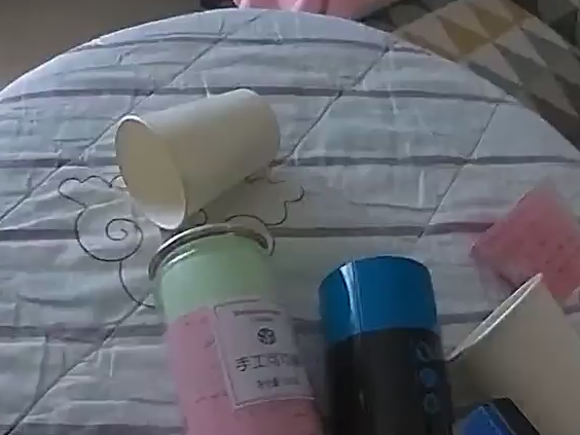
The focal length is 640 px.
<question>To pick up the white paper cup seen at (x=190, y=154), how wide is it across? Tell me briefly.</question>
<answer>It's about 6 centimeters across.</answer>
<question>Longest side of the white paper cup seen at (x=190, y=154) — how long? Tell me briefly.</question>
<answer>My estimate is 10 centimeters.</answer>
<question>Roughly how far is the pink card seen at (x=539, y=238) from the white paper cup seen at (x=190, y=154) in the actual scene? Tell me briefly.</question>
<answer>About 22 centimeters.</answer>
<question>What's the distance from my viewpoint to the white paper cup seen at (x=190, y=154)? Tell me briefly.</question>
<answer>Roughly 36 centimeters.</answer>
